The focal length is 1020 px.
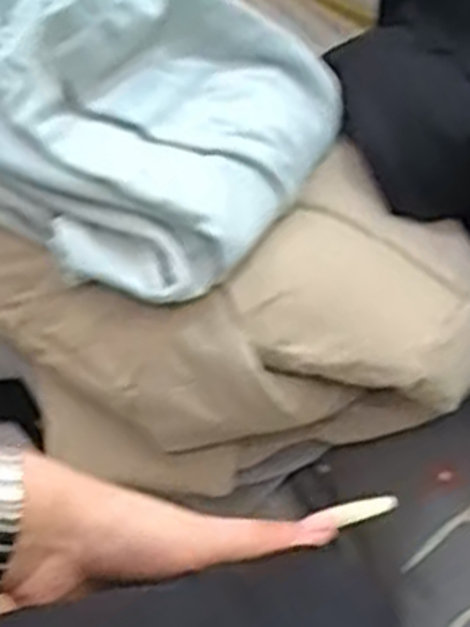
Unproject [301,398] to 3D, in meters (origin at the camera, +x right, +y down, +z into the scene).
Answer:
(0.043, 0.056, 0.667)

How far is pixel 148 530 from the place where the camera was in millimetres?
410

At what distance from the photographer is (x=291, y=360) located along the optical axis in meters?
0.640

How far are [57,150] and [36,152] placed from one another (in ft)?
0.065

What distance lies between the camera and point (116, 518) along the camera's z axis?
0.409m

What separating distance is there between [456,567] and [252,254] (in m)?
0.294

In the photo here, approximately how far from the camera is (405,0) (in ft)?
2.601

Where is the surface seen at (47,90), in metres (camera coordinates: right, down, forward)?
(-0.119, -0.140, 0.645)

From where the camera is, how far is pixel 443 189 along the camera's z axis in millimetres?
674

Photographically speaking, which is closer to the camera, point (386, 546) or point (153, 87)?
point (153, 87)

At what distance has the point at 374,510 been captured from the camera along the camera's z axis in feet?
1.370

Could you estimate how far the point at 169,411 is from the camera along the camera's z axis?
67.1 cm

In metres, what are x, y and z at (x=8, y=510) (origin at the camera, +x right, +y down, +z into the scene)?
(-0.089, 0.077, 0.391)

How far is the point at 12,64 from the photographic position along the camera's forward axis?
63.6 cm

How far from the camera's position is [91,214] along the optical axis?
0.652 meters

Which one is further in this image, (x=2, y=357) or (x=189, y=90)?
(x=2, y=357)

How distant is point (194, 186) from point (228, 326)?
0.089 metres

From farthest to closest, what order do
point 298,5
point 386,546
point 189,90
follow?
point 298,5
point 386,546
point 189,90

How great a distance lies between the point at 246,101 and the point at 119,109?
0.092 m

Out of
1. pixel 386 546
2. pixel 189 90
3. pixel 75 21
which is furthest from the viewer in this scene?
pixel 386 546

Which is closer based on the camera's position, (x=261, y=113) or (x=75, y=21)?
(x=75, y=21)

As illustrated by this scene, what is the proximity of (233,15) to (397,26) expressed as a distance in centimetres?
15.9

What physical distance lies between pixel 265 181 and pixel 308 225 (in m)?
0.040
